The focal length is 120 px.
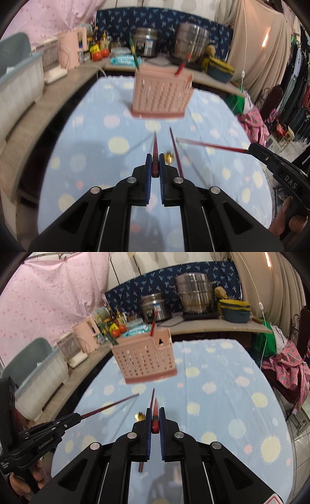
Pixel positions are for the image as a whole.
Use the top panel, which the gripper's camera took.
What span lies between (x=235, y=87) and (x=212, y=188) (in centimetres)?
107.1

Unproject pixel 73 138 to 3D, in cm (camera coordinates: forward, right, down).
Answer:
(26.4, -22.1, 3.3)

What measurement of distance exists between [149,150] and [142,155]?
0.021 metres

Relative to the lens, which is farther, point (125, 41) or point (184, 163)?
point (125, 41)

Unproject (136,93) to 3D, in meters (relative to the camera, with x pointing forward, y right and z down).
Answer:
(0.314, -0.052, -0.089)

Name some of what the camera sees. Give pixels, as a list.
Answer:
- dark red chopstick (155, 147)

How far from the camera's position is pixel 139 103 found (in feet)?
1.113

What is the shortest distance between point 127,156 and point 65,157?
16.0 cm

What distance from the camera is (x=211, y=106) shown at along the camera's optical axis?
0.514 m

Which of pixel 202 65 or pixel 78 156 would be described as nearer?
pixel 78 156

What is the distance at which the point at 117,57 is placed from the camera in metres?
0.661

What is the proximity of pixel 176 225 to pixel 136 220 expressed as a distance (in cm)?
8.0

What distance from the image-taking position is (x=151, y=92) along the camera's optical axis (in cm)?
31.4

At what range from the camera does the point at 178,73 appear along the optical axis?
1.106 feet

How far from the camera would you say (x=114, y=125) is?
1.063ft

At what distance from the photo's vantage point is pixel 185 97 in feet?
1.152

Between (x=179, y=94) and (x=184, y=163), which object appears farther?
(x=179, y=94)

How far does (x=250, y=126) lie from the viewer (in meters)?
0.852
